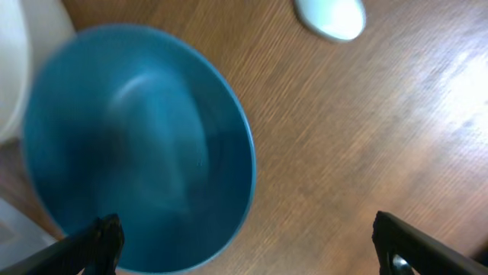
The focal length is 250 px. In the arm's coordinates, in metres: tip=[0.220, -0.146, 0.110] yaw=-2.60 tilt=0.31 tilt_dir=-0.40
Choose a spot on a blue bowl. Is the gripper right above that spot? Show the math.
Blue bowl: at (139, 147)
Where the gripper would land: (268, 154)
Gap right in the picture ≈ -0.117 m
Gap up in the picture ≈ 0.000 m
Picture right, in the arm's axes = (cos(yaw), sin(yaw)) = (cos(-2.60), sin(-2.60)) = (-0.857, -0.516)
Picture up, in the arm's axes = (-sin(yaw), cos(yaw)) = (0.516, -0.857)
Move = gap right × picture right + gap up × picture up = -0.117 × (-0.857, -0.516) + 0.000 × (0.516, -0.857) = (0.100, 0.060) m
Target = tip + move = (0.220, -0.146) + (0.100, 0.060) = (0.320, -0.086) m
Distance to move = √(0.100² + 0.060²) = 0.117 m
Lined up (within 0.02 m)? 0.117 ≥ 0.02, so no
